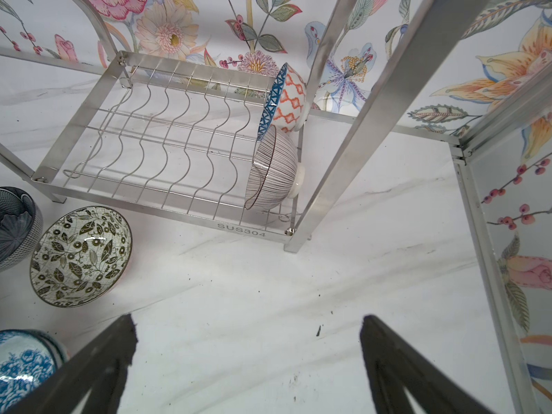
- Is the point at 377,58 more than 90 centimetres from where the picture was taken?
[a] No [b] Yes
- a
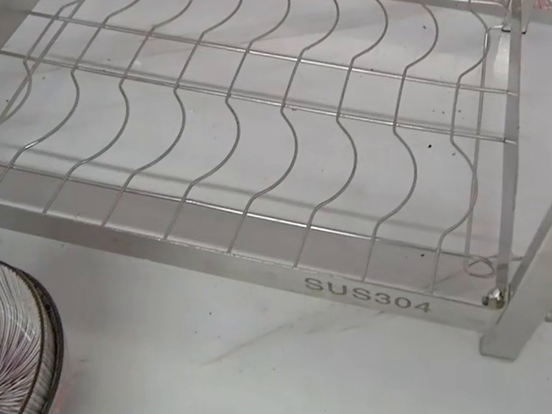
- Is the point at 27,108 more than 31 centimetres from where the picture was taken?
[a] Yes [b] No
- a
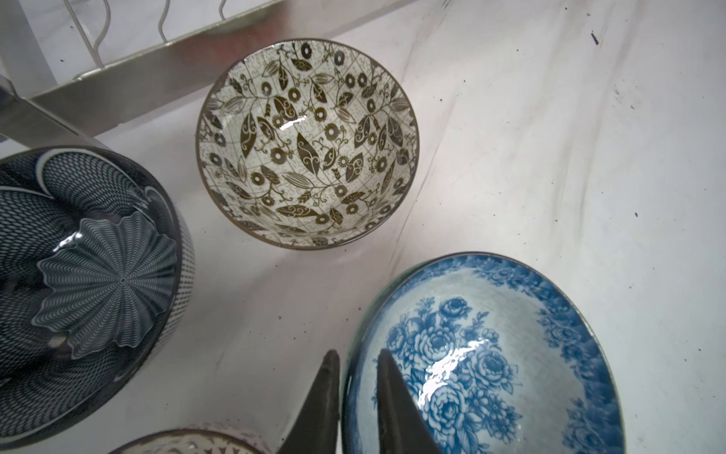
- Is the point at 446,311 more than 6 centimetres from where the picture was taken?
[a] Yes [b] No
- a
